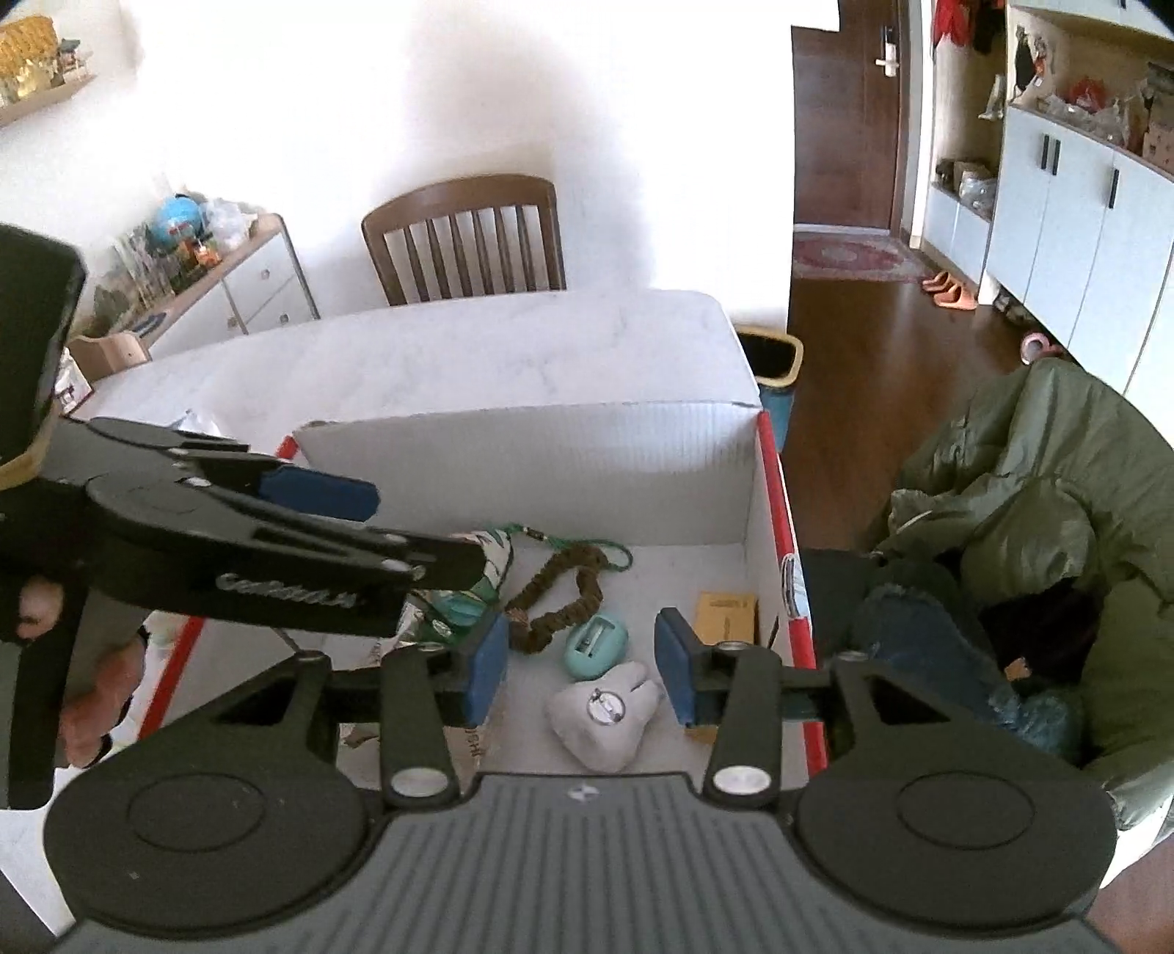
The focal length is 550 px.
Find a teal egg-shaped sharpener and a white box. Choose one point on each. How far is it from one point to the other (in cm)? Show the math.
Teal egg-shaped sharpener: pixel (596, 646), depth ≈ 27.7 cm
White box: pixel (529, 456), depth ≈ 30.2 cm
Difference across the image ≈ 10.7 cm
Depth difference = 30.2 - 27.7 = 2.5 cm
Straight-line distance = √(difference across the image² + depth difference²) = √(10.7² + 2.5²) = 11.0 cm
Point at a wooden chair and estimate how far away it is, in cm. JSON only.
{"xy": [467, 235], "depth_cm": 114.7}
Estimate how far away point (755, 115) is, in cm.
96.4
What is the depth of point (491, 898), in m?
0.037
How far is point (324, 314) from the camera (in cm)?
139.3
